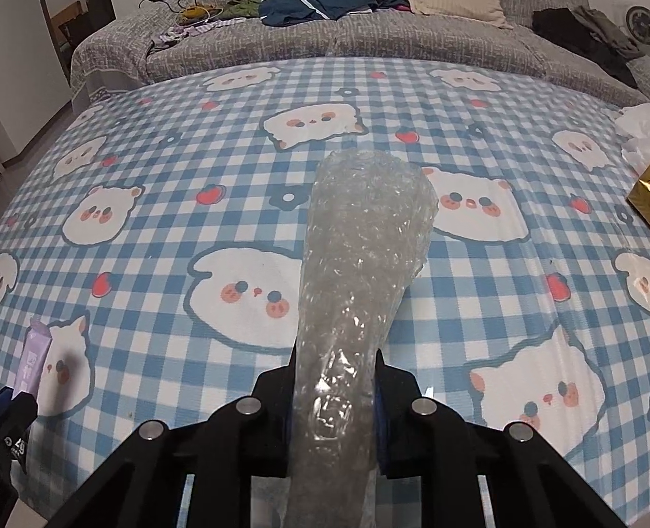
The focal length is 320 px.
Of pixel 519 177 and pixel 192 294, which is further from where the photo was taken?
pixel 519 177

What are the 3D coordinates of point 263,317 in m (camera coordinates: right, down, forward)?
(-0.037, 0.032, 0.187)

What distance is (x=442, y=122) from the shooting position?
11.91 inches

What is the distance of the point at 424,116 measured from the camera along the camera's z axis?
1.015 ft

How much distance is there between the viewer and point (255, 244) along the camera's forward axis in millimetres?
219

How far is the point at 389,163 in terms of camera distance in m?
0.153

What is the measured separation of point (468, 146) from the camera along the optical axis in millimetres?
275

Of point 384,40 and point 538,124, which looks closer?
point 538,124

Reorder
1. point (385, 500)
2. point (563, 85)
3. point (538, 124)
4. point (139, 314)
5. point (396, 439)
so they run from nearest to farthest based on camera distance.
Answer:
1. point (396, 439)
2. point (385, 500)
3. point (139, 314)
4. point (538, 124)
5. point (563, 85)

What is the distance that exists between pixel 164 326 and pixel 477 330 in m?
0.195

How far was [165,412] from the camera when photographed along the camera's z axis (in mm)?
154

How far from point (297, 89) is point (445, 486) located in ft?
1.348

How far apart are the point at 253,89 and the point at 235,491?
1.412 ft

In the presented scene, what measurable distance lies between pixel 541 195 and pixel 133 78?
1.120m

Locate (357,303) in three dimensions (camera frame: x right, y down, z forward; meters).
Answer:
(0.011, 0.014, 0.111)

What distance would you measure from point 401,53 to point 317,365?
911 mm

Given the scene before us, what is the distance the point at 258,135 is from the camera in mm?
300

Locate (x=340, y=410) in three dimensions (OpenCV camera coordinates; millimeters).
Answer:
(5, 45, 92)

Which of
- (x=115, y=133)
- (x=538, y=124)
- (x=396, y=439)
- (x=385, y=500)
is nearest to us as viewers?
(x=396, y=439)

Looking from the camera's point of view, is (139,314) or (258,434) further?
(139,314)

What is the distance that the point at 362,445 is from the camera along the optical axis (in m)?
0.086

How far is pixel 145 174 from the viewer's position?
282 millimetres

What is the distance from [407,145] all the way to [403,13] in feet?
3.181
